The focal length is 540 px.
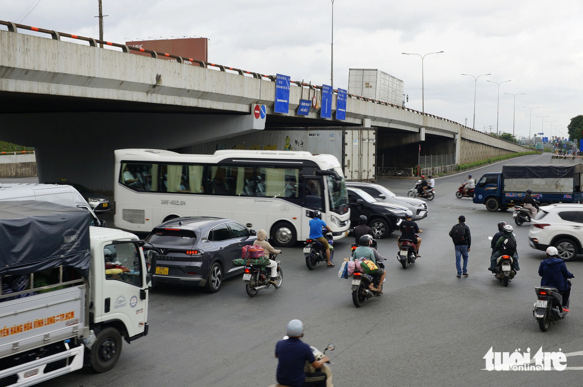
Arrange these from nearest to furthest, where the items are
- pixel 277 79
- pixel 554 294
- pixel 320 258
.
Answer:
pixel 554 294 < pixel 320 258 < pixel 277 79

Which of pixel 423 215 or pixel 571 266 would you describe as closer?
pixel 571 266

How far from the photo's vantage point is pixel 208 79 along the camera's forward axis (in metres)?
24.2

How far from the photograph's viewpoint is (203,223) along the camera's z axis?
12.1 m

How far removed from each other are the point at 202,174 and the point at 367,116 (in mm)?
24175

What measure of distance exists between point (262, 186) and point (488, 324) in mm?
9420

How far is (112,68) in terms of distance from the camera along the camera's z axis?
19500 mm

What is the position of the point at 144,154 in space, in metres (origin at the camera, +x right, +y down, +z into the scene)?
(-5.14, -1.37, 18.69)

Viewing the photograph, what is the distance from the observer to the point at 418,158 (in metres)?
55.6

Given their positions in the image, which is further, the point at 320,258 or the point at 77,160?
the point at 77,160

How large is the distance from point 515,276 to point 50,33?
50.7 ft

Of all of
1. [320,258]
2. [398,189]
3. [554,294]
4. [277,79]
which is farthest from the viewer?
[398,189]

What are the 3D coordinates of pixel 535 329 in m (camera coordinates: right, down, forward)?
(4.20, 2.35, 9.22)

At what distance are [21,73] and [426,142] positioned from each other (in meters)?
53.9

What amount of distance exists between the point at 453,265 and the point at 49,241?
36.2 ft

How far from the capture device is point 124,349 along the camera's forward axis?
8266 mm

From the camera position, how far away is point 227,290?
12.0 meters

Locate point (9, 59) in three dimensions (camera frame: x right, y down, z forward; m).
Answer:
(-8.31, -3.96, 15.79)

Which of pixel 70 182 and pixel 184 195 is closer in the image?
pixel 184 195

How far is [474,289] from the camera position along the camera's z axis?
1199 cm

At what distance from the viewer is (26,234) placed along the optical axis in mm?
6059

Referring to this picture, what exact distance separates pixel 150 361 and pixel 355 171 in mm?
22492

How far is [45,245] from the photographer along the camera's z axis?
247 inches
